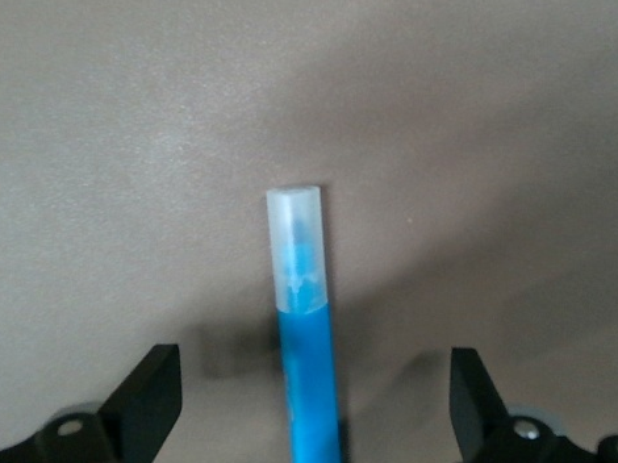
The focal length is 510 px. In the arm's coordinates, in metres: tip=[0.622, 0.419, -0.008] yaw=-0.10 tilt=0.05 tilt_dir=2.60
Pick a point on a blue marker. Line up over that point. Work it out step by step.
Blue marker: pixel (305, 367)
Where the gripper would land: (320, 363)
Gap right in the image ~ -0.004 m
Gap up in the image ~ 0.006 m
Image right, in the arm's axes = (cos(yaw), sin(yaw)) = (cos(-0.10), sin(-0.10)) = (0.995, -0.100)
Image up, in the arm's axes = (-sin(yaw), cos(yaw)) = (0.100, 0.995)
Move = gap right * image right + gap up * image up = -0.004 * (0.995, -0.100) + 0.006 * (0.100, 0.995) = (-0.003, 0.006) m
Target = tip + move = (0.622, 0.419) + (-0.003, 0.006) = (0.619, 0.425) m
Distance to move = sqrt((-0.003)**2 + 0.006**2) = 0.007 m
Lined up before moving (within 0.02 m)? 0.007 < 0.02, so yes
